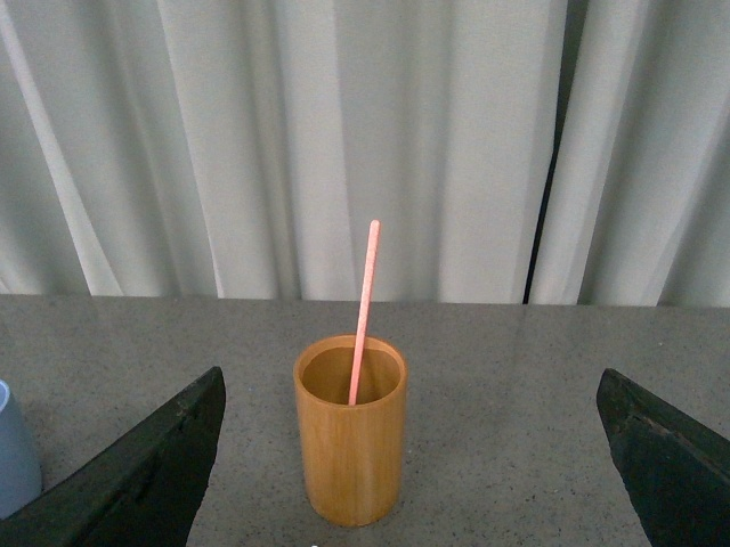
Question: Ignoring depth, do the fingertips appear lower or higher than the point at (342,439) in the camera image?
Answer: The fingertips are higher in the camera image.

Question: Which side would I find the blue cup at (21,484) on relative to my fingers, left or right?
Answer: The blue cup at (21,484)? left.

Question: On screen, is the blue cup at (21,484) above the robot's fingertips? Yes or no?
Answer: No.

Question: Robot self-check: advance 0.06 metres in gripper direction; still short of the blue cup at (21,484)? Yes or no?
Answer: Yes.

